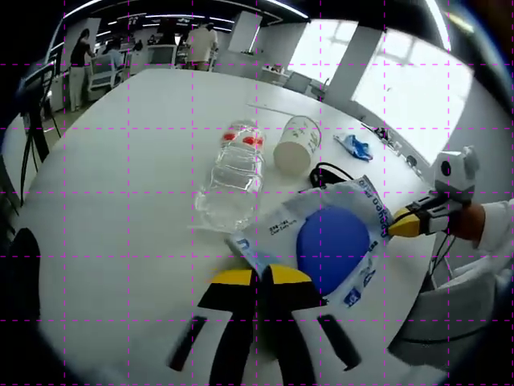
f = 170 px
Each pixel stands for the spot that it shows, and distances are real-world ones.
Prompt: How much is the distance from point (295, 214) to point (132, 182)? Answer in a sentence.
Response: That's roughly 17.3 cm.

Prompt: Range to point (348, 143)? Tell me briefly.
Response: 43.3 cm or so.

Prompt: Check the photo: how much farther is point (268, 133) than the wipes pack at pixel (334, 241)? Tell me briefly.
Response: 18.5 cm.

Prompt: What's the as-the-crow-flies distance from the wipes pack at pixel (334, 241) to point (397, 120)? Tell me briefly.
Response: Roughly 271.2 cm in a straight line.

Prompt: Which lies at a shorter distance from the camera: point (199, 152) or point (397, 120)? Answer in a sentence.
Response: Pretty sure it's point (199, 152).

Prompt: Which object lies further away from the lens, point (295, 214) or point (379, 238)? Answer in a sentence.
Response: Point (379, 238) is deeper.

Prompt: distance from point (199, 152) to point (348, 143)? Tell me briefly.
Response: Roughly 40.8 cm in a straight line.

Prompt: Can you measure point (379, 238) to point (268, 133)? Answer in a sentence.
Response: I get 27.1 cm.

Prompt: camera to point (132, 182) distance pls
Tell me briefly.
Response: 14.4 cm.

